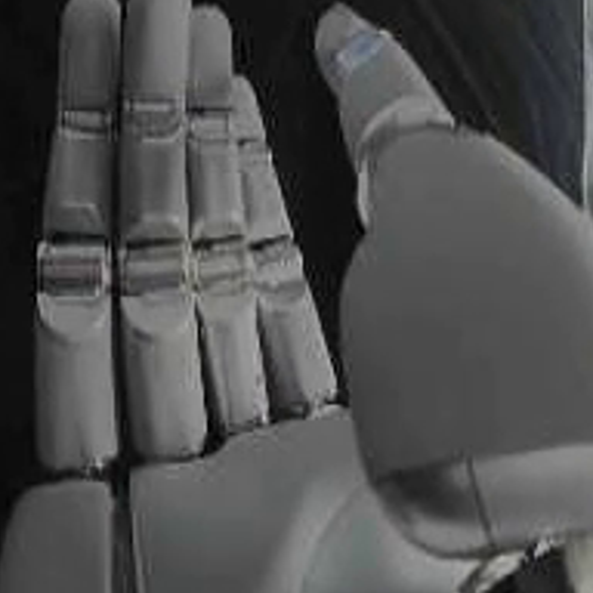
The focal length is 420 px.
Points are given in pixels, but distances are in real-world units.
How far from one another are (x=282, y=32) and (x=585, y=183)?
140.3 cm

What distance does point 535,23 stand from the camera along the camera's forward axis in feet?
4.285

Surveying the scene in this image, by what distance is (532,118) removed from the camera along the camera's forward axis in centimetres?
122.4

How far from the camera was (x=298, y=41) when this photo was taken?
2.378ft

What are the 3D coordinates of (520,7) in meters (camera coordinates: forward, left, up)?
(1.239, -0.849, 0.845)

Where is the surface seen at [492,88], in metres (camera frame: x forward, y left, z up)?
(1.089, -0.597, 0.490)

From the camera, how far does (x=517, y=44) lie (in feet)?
3.927

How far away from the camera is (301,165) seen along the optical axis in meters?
0.736

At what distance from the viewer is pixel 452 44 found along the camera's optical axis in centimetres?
98.7

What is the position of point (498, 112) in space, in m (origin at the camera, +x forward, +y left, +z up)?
(1.102, -0.617, 0.430)

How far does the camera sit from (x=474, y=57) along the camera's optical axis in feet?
3.422

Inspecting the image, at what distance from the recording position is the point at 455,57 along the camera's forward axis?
3.261ft

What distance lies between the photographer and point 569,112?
56.36 inches
